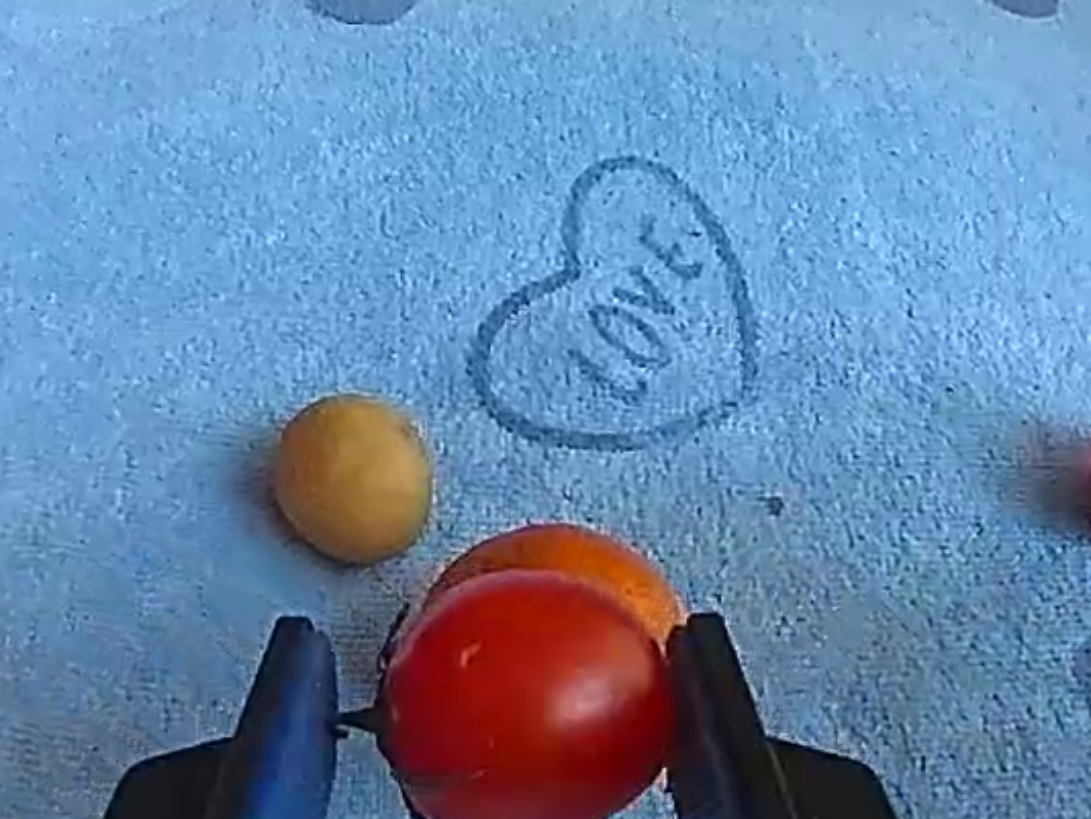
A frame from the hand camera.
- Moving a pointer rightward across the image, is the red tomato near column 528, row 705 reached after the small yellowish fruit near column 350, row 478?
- Yes.
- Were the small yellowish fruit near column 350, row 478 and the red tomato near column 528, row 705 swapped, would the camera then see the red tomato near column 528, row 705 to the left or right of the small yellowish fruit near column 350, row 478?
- Left.
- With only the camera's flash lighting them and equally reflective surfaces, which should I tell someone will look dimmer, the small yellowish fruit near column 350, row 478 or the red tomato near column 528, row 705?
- The small yellowish fruit.
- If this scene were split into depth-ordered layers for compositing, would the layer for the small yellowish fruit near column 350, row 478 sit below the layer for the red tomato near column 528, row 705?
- Yes.
